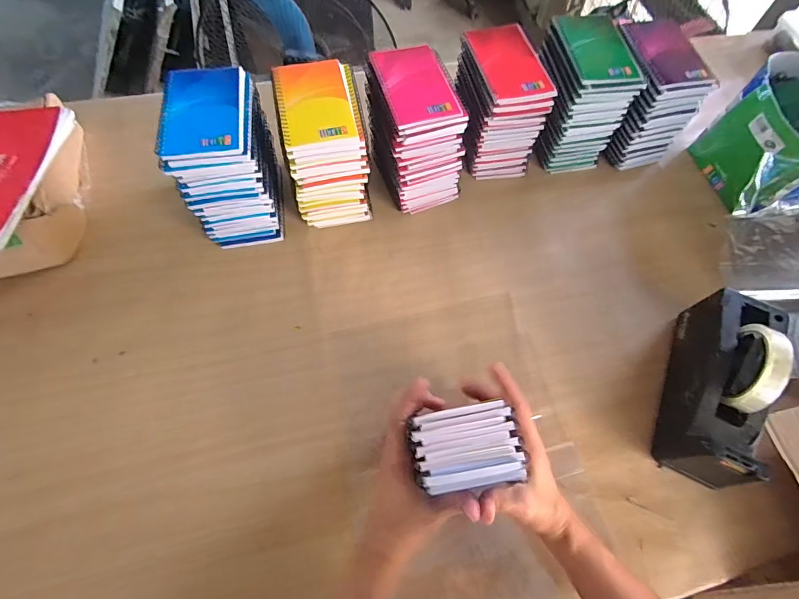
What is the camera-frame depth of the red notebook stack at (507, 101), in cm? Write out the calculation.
Edges: (498, 25), (517, 177)
Real size across the view ≈ 22.2 cm
Apparent size = √((517 − 498)² + (177 − 25)²) = 153 px
Focal length ≈ 400 px
Distance = focal length × real size ÷ apparent size = 400 × 22.2 ÷ 153 = 58.0 cm
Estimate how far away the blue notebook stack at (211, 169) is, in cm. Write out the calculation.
Edges: (204, 69), (230, 247)
Real size across the view ≈ 23.0 cm
Apparent size = √((230 − 204)² + (247 − 69)²) = 180 px
Distance = focal length × real size ÷ apparent size = 400 × 23.0 ÷ 180 = 51.1 cm
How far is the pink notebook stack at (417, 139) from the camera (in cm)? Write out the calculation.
Edges: (411, 47), (430, 208)
Real size across the view ≈ 22.5 cm
Apparent size = √((430 − 411)² + (208 − 47)²) = 162 px
Distance = focal length × real size ÷ apparent size = 400 × 22.5 ÷ 162 = 55.6 cm
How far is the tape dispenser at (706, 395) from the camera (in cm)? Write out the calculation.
Edges: (743, 295), (704, 485)
Real size across the view ≈ 21.4 cm
Apparent size = √((743 − 704)² + (485 − 295)²) = 194 px
Distance = focal length × real size ÷ apparent size = 400 × 21.4 ÷ 194 = 44.1 cm
